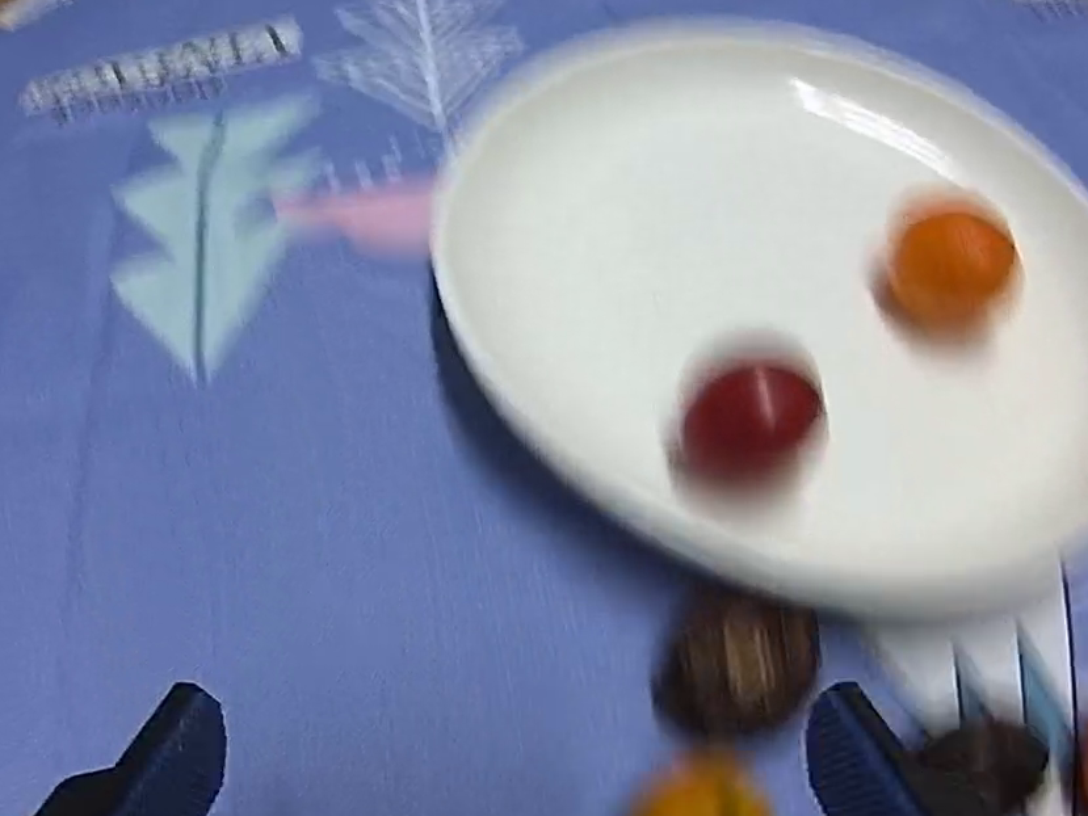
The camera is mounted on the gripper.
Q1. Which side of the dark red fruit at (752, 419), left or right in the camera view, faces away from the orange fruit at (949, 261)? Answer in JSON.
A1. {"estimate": "left"}

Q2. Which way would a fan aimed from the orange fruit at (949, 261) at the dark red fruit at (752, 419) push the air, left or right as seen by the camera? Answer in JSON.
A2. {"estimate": "left"}

